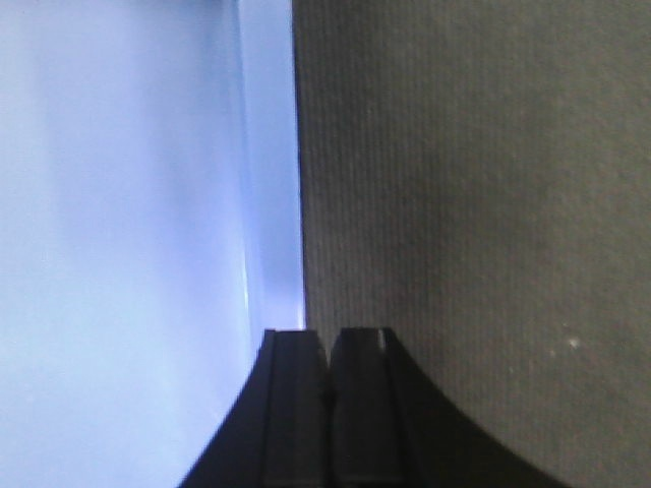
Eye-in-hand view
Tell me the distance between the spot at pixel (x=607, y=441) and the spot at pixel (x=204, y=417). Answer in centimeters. 15.8 centimeters
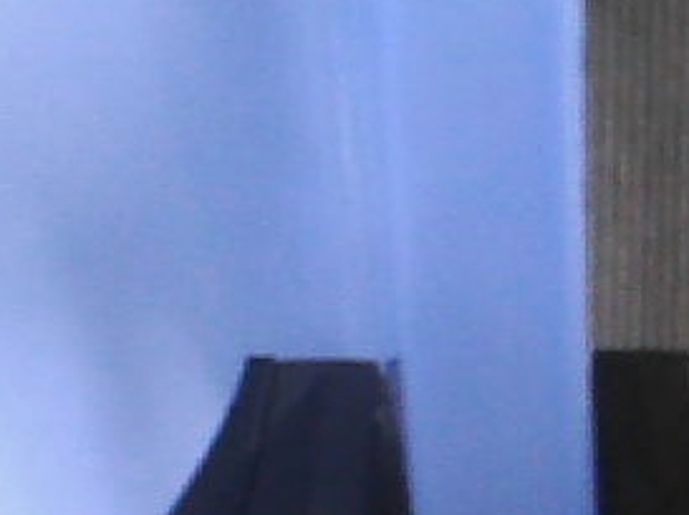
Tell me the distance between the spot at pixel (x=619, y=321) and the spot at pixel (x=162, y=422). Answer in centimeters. 5.9 centimeters
